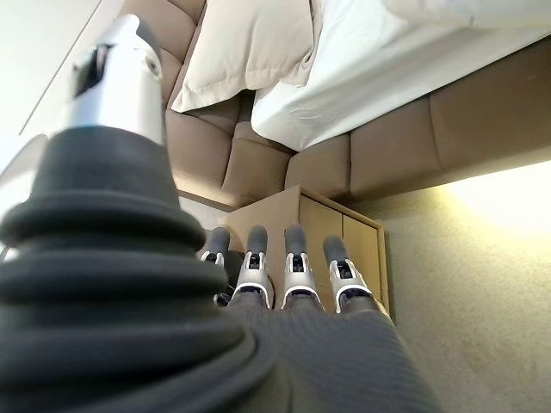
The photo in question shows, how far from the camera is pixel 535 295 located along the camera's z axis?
456mm

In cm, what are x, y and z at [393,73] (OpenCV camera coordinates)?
(28.2, -27.1, 50.8)

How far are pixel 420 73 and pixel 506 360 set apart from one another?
567 millimetres

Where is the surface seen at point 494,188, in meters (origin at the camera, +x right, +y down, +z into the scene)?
(0.525, -0.047, 0.545)

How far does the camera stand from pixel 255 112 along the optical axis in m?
0.779

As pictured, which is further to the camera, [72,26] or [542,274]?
[72,26]

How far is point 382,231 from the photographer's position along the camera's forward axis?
26.52 inches

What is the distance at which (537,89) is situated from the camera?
1.240 feet

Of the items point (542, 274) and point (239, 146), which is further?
point (239, 146)

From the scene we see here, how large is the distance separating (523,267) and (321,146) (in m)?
0.502

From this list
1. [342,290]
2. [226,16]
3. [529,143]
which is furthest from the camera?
[226,16]

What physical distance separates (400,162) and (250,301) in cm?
54.6

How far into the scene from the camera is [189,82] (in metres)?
0.740

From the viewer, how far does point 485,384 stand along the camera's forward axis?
478 mm

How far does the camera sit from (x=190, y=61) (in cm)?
75.4

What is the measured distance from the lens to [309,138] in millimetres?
755

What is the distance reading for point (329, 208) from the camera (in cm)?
59.8

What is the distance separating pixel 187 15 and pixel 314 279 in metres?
0.913

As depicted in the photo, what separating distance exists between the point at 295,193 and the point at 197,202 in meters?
0.414

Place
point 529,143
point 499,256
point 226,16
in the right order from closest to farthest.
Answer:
point 529,143, point 499,256, point 226,16

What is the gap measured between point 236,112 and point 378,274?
63.1 cm

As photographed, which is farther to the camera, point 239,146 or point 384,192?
point 239,146

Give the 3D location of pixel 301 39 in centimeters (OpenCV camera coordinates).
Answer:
(12.1, -41.0, 61.4)
